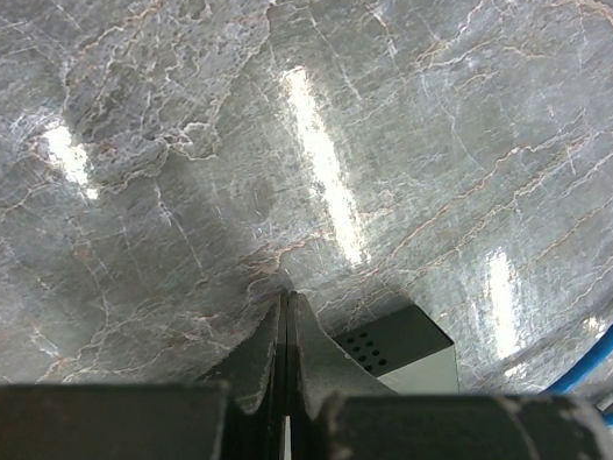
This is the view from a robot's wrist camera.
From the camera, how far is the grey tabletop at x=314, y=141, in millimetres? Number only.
133
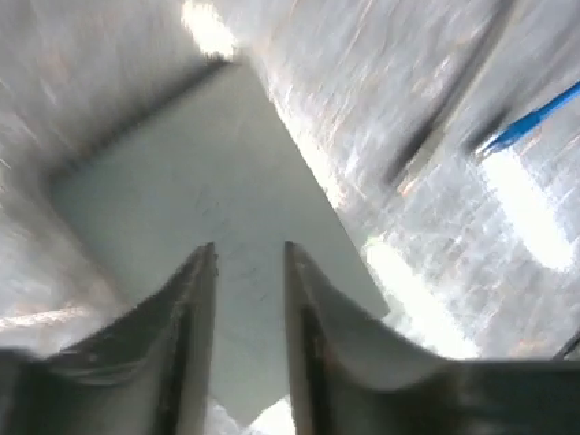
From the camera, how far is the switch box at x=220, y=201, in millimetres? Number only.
238
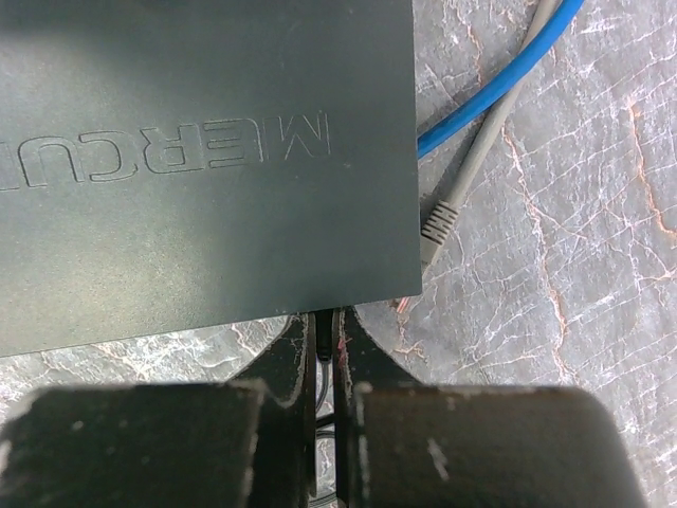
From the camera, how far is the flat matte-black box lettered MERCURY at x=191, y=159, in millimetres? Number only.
108
